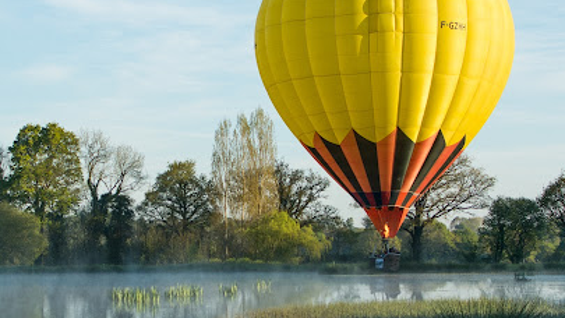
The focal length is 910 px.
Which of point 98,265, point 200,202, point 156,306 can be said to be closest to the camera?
point 156,306

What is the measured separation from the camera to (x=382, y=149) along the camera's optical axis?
730 inches

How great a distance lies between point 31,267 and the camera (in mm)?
39598

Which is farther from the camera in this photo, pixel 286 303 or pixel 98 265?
pixel 98 265

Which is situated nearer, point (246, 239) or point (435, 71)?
point (435, 71)

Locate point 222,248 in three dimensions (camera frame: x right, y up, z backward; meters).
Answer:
(-3.12, -4.67, -46.81)

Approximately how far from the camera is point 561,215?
162ft

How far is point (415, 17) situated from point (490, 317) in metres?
9.43

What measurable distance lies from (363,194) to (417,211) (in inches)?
1089

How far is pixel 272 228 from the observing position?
43.5 m

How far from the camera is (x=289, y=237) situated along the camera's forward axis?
4371 centimetres

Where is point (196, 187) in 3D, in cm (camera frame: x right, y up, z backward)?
(-488, -161, -5083)

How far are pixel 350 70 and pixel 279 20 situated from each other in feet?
6.31

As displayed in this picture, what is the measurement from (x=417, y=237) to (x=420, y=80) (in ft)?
98.3

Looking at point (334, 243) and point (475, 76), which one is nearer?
point (475, 76)

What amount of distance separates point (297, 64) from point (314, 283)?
50.7ft

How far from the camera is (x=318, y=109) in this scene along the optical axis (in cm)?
1863

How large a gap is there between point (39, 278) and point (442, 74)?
24271 mm

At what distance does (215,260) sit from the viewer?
45.1m

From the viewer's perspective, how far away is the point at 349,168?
62.6 feet

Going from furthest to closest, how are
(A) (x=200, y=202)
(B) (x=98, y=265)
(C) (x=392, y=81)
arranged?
(A) (x=200, y=202), (B) (x=98, y=265), (C) (x=392, y=81)

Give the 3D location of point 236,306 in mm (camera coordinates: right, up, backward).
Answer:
(-1106, -3536, -21641)

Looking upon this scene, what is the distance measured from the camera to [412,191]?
19681 millimetres
